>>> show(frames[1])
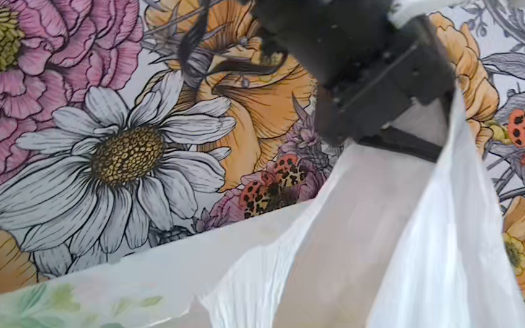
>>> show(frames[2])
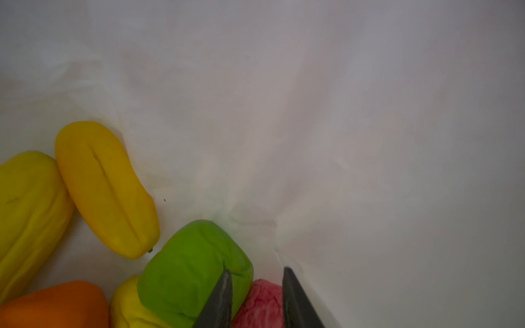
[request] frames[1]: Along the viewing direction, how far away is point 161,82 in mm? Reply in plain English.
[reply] Point 161,82 lies at roughly 629 millimetres from the camera.
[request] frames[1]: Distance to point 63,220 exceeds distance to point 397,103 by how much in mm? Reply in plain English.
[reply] Measured from the camera, point 63,220 sits behind point 397,103 by 460 millimetres.
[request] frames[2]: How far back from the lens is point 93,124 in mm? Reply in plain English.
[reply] The picture puts point 93,124 at a depth of 163 millimetres.
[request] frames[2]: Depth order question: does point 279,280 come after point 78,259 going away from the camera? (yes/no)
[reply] yes
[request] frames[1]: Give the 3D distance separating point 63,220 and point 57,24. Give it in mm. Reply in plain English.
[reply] Point 63,220 and point 57,24 sit about 257 millimetres from each other.
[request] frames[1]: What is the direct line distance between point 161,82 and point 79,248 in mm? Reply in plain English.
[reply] The vector from point 161,82 to point 79,248 has a length of 265 millimetres.
